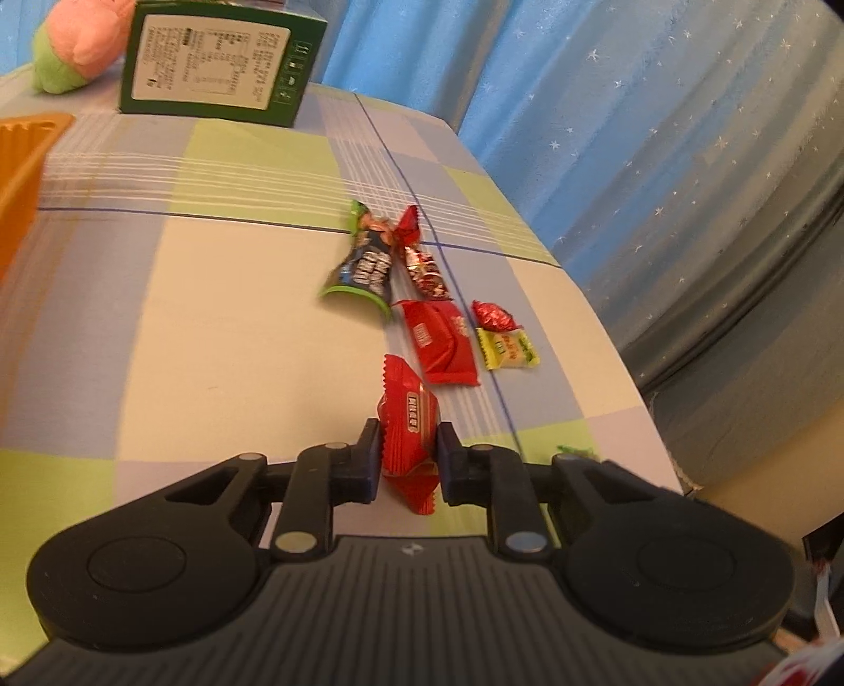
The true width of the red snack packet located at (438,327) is 3.5 centimeters.
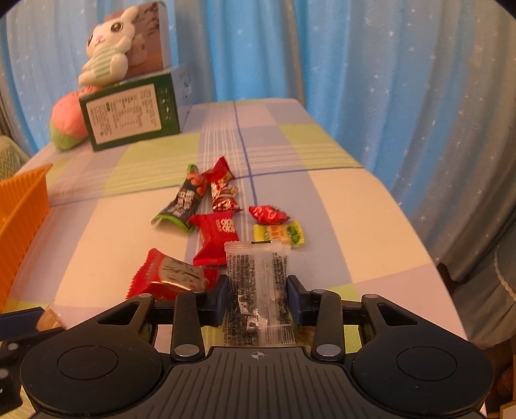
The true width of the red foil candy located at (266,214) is 2.0 centimeters.
